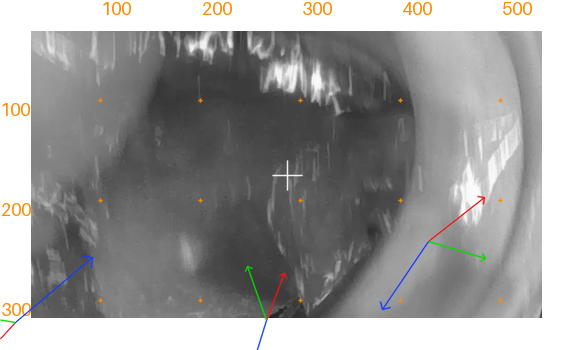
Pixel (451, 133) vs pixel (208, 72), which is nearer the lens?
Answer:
pixel (451, 133)
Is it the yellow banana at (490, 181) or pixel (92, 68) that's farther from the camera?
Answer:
pixel (92, 68)
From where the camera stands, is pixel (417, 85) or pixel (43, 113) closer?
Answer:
pixel (417, 85)
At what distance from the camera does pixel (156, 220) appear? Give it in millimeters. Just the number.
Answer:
178
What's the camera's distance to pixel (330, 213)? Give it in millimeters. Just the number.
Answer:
172
